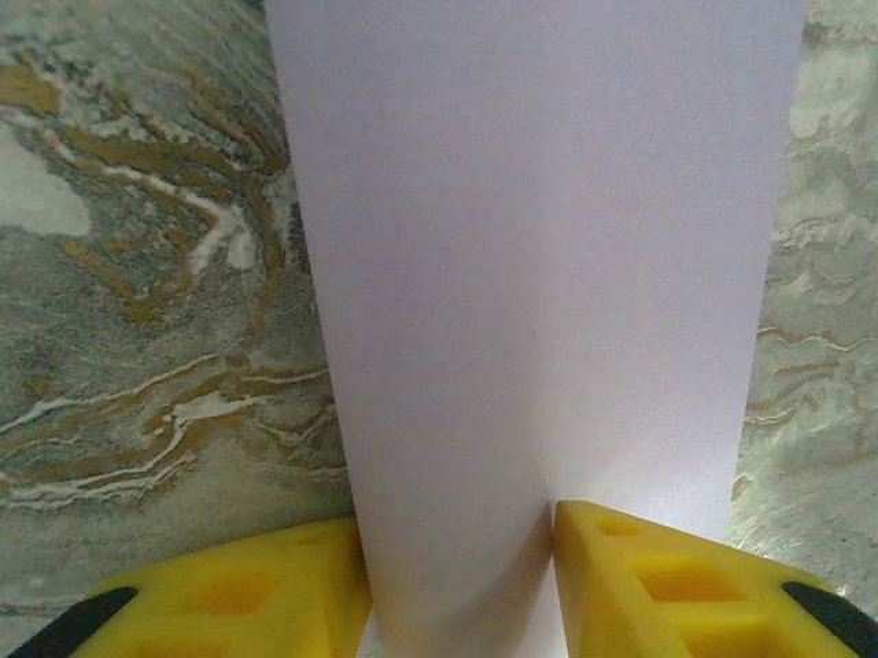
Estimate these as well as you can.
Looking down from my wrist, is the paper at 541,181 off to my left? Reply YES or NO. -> NO.
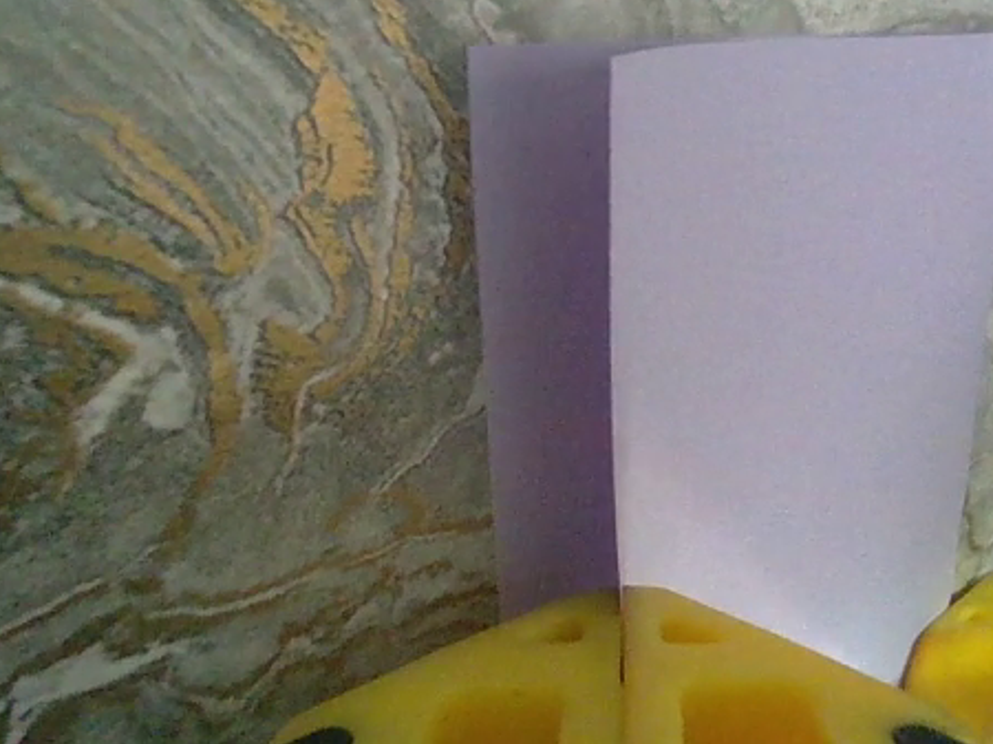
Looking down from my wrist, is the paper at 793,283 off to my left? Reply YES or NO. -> NO.
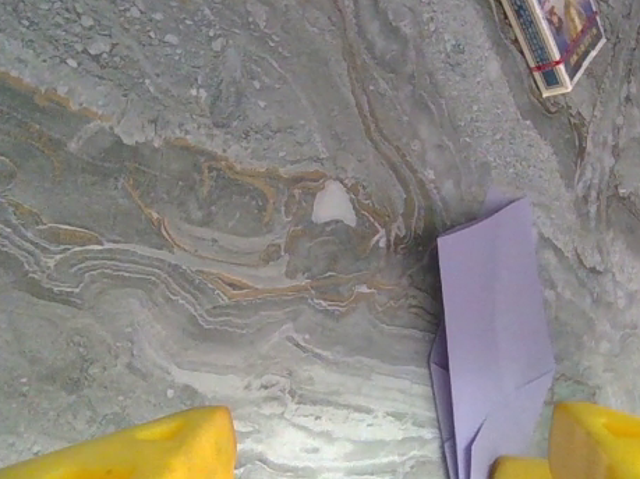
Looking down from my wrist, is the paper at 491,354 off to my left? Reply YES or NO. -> NO.
